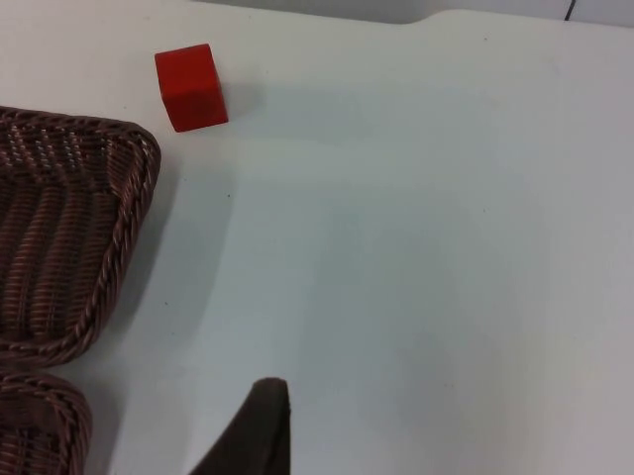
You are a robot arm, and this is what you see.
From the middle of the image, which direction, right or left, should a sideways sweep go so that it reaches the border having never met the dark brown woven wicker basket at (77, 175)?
right
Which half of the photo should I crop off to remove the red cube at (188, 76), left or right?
left
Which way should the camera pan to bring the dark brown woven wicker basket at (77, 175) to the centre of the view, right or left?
left
